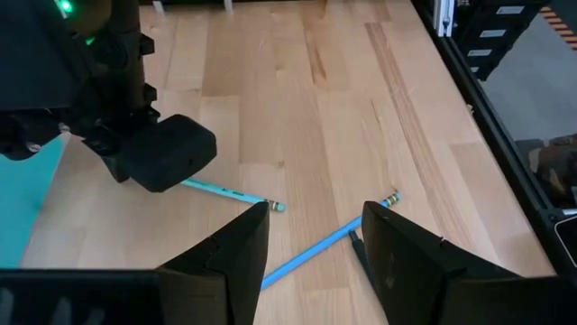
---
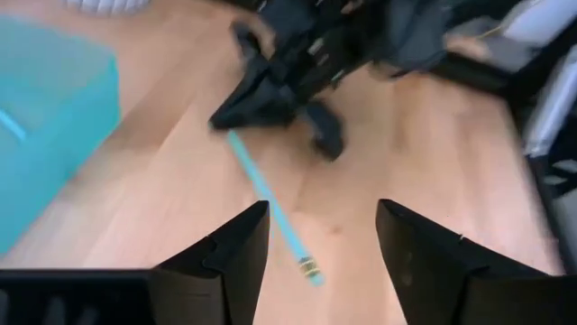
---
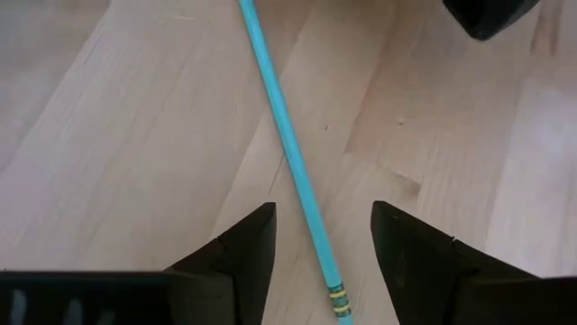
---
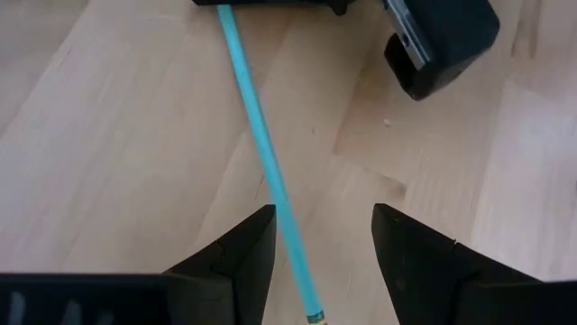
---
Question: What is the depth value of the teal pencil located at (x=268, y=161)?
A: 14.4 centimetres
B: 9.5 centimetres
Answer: A

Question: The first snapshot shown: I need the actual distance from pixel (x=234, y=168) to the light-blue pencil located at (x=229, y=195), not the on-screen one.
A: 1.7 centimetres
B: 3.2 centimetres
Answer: B

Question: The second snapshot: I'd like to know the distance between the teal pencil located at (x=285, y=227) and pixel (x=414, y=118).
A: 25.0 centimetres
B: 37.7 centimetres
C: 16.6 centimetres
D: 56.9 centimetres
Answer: A

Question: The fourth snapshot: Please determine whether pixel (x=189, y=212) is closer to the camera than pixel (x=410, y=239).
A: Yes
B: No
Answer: B

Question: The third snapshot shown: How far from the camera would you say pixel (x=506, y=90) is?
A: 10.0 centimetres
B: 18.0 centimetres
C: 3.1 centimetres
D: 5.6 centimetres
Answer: B

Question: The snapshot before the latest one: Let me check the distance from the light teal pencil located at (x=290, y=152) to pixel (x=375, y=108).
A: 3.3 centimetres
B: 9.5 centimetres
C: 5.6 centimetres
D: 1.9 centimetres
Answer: C

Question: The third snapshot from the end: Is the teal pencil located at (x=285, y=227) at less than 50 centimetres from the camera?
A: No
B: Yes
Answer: B

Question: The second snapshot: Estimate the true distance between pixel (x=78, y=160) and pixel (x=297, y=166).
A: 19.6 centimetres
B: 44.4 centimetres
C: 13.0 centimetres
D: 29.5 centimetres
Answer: A

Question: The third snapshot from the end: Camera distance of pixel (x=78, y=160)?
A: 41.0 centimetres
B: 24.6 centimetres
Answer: B

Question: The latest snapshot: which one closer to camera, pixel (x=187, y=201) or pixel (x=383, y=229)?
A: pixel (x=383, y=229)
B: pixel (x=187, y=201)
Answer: A

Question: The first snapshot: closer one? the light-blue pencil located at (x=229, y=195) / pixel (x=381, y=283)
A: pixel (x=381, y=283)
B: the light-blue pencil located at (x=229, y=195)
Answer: A

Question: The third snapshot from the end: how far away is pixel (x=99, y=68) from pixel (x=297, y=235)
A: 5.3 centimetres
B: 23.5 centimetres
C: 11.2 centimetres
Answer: B

